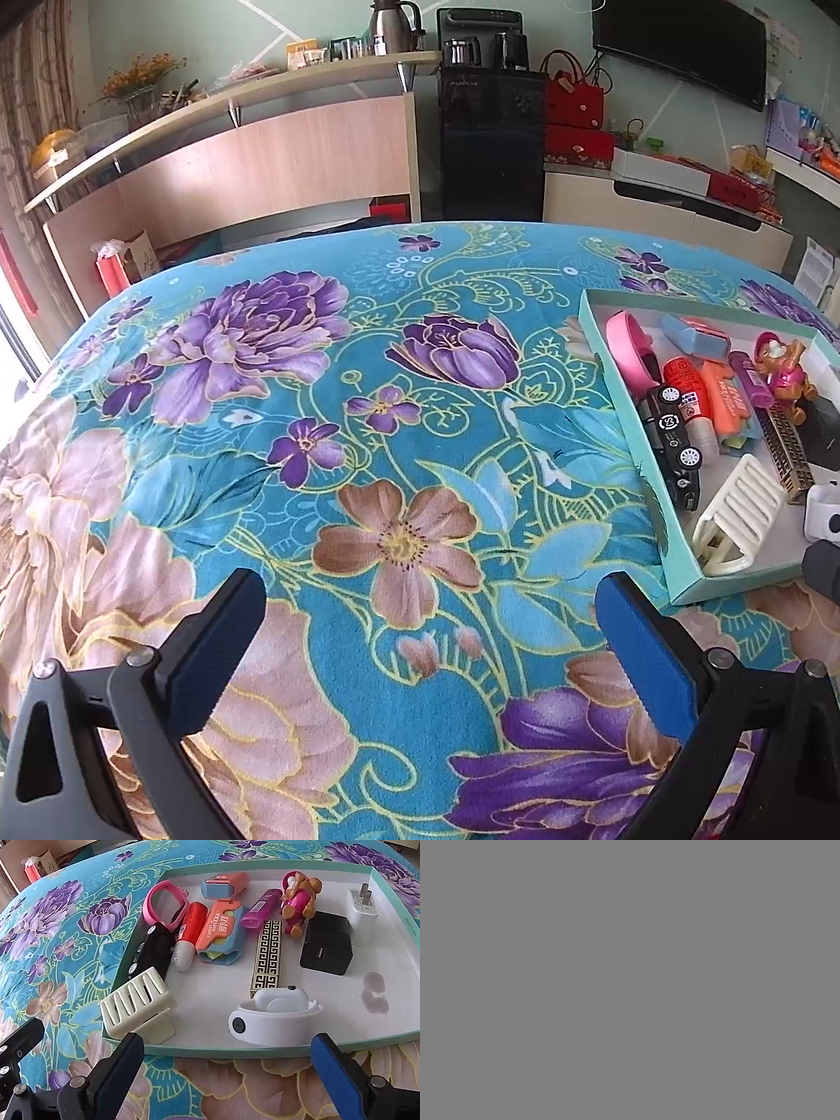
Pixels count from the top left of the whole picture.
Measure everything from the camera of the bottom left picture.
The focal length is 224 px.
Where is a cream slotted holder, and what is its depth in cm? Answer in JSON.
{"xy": [137, 1002], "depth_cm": 13.6}
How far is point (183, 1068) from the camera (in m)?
0.154
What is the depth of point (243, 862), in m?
0.259
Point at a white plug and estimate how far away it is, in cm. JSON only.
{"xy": [360, 911], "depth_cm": 16.7}
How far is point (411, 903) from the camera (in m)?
0.225
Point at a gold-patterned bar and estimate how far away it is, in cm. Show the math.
Pixel: (267, 957)
Opposite edges: (255, 957), (279, 961)
Span in pixels = √((279 − 255)² + (961 − 957)²) = 24 px
Real span ≈ 2.0 cm
Depth = focal length × real span / span in pixels = 224 × 2.0 / 24 = 18.7 cm
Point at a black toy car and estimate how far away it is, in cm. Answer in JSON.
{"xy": [153, 949], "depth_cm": 18.7}
